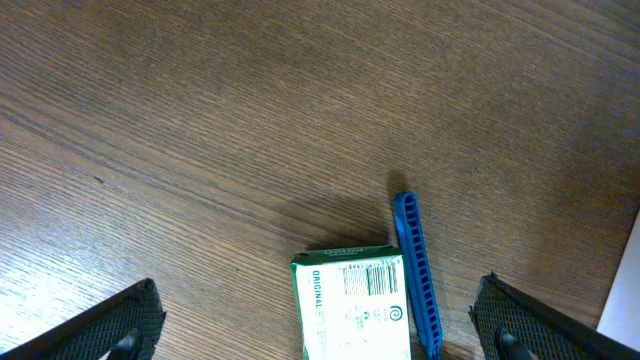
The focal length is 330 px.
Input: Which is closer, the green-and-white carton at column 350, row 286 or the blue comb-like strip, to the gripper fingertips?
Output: the green-and-white carton
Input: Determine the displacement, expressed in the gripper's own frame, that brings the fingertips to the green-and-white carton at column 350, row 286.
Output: 1.5 cm right / 4.1 cm down / 4.6 cm forward
